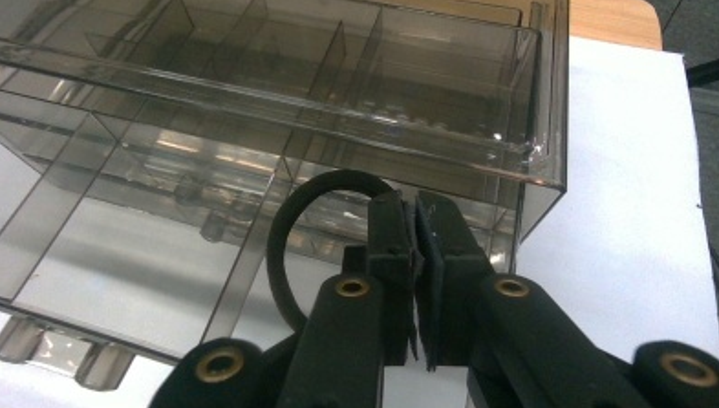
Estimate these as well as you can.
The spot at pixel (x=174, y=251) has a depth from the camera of 0.21 m.
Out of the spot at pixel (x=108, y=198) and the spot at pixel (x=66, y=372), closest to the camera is the spot at pixel (x=66, y=372).
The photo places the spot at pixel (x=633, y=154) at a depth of 0.23 m.
